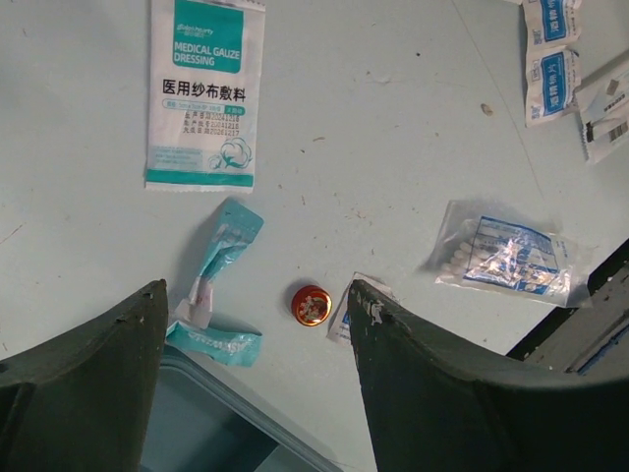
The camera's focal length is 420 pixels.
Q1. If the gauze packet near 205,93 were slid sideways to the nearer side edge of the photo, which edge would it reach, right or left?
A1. left

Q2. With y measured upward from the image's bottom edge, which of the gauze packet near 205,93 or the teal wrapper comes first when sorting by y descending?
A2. the gauze packet

